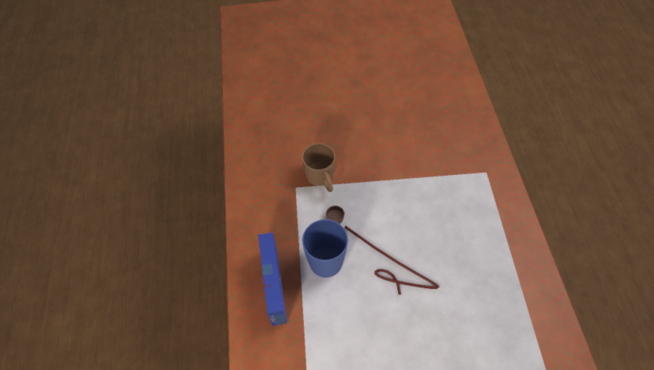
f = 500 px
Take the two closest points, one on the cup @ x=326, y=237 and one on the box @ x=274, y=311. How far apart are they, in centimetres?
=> 5.5cm
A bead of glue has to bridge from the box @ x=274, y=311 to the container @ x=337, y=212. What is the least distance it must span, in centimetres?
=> 12.6cm
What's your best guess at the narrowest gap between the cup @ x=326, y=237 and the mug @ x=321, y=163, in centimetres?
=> 11.1cm
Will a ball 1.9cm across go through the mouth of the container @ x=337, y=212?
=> yes
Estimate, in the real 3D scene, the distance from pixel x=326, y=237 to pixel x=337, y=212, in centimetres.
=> 8.9cm
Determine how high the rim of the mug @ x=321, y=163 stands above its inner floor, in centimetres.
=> 6.6cm
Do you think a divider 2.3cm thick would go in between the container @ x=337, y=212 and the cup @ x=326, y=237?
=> yes
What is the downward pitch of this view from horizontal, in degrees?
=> 58°
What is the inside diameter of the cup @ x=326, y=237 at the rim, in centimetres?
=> 8.4cm
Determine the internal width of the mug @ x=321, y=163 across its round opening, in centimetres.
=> 6.9cm
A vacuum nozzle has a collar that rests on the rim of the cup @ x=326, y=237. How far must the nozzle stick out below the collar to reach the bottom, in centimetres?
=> 10.5cm
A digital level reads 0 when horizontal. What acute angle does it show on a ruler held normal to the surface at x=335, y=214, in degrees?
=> 89°
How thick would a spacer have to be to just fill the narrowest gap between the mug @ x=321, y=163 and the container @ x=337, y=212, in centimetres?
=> 3.1cm
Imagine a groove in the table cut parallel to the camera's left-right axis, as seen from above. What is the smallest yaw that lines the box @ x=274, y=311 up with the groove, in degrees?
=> 80°
